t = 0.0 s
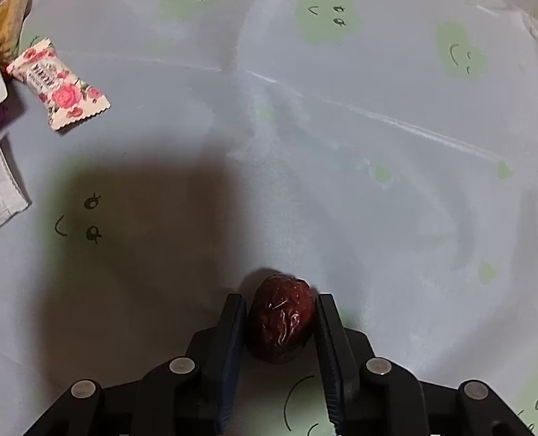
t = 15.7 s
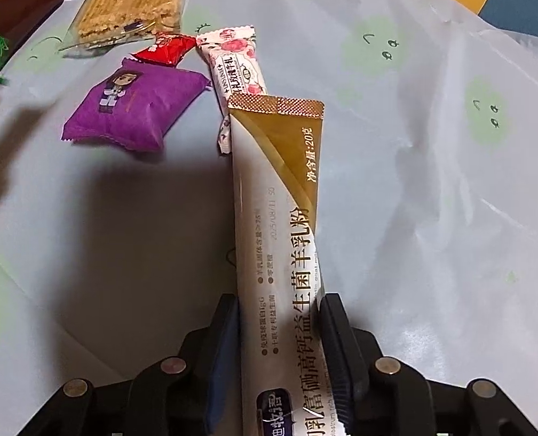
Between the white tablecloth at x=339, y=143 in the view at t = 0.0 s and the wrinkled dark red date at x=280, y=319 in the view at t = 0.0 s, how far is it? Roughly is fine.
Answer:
roughly 0.09 m
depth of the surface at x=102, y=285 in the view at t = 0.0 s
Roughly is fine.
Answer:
roughly 0.12 m
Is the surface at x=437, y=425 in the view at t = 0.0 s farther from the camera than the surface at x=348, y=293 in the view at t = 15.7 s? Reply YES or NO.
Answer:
NO
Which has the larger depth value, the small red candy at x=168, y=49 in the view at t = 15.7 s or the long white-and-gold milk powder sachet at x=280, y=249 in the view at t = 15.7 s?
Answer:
the small red candy
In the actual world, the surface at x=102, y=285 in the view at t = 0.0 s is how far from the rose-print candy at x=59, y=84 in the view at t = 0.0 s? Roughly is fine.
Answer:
roughly 0.11 m
